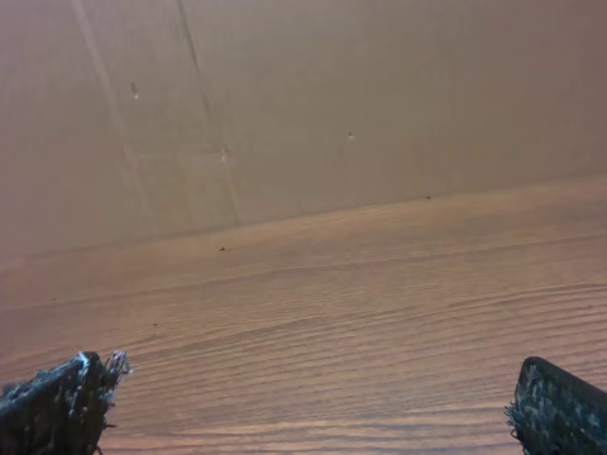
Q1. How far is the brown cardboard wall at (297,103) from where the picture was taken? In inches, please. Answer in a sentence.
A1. It's 22.6 inches away.

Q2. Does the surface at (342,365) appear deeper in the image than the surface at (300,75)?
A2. No

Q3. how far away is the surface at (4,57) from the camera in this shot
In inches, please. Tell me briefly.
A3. 22.8 inches from the camera.

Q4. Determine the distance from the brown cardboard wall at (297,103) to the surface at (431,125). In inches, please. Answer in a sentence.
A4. It comes to 7.5 inches.

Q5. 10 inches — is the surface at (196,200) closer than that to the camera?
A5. No

